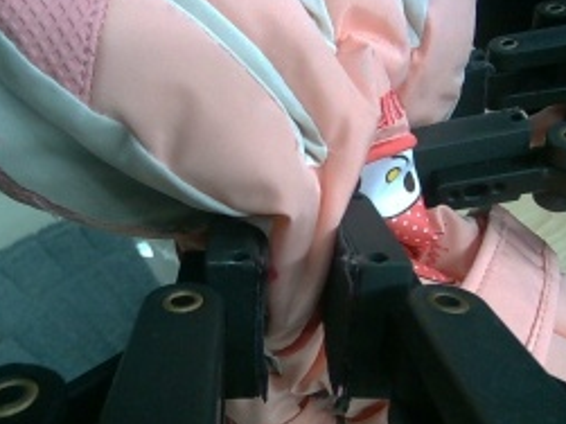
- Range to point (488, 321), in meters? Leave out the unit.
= 0.068
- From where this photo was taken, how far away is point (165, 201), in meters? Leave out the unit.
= 0.087
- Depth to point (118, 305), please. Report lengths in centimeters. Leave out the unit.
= 27.4
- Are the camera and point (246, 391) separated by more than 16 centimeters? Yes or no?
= no
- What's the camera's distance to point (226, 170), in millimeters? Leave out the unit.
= 79
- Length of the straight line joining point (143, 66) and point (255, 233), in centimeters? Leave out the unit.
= 3.3
